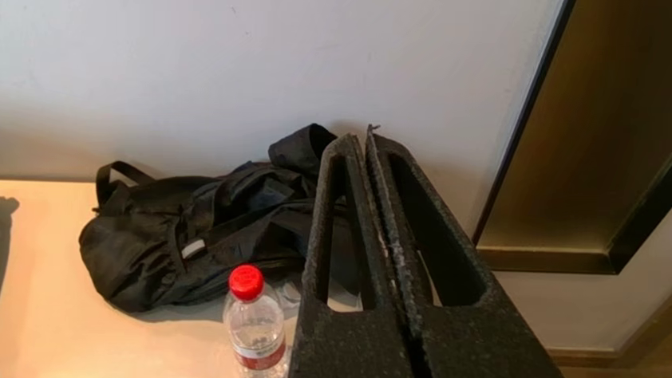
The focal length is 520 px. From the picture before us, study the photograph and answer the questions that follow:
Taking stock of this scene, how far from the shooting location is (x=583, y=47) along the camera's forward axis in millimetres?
661

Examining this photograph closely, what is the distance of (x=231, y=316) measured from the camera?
0.517m

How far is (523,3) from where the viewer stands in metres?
0.609

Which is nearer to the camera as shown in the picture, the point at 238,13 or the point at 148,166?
the point at 238,13

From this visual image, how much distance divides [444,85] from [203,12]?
1.071ft

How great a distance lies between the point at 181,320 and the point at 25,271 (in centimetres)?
26.2

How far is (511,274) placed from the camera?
109.4cm

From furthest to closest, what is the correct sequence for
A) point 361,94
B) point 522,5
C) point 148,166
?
point 148,166
point 361,94
point 522,5

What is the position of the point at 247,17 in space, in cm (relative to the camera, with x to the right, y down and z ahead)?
(-10.9, -21.0, 62.2)

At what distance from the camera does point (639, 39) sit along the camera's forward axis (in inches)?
26.01

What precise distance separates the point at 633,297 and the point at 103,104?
1.141 meters

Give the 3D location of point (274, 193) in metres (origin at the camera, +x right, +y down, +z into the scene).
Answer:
(-0.082, 0.006, 0.682)

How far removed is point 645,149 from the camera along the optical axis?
2.727 ft

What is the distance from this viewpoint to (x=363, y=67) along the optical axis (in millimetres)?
680

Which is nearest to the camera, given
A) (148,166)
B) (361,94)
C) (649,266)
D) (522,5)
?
(522,5)

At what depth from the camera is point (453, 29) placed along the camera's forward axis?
25.00 inches

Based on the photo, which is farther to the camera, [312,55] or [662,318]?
[662,318]

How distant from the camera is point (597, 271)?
105.5cm

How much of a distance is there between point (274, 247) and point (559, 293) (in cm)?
78.3

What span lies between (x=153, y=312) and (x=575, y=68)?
0.643 m

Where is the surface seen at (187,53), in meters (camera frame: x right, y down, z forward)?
(-0.195, -0.178, 0.661)

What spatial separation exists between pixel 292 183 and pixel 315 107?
0.124 m
